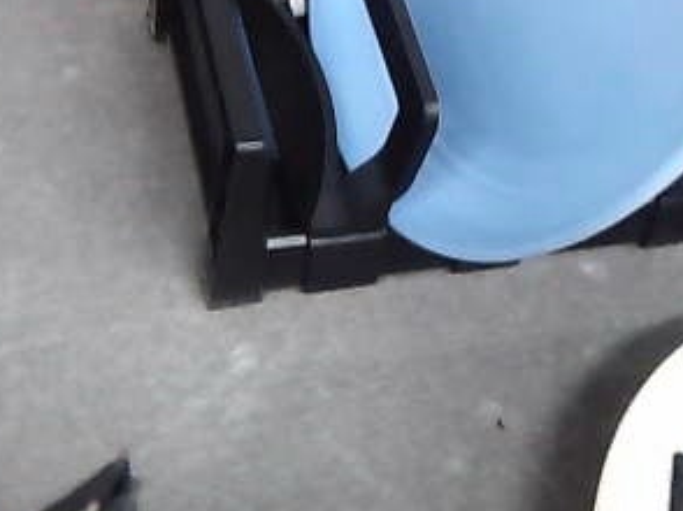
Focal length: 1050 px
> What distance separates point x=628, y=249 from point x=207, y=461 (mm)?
165 millimeters
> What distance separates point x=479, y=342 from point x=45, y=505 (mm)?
137 millimeters
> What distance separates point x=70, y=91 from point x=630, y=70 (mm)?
187 millimeters
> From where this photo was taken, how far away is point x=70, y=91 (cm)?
36 centimeters
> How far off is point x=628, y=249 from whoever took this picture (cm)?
37 centimeters
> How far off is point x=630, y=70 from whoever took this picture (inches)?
11 inches
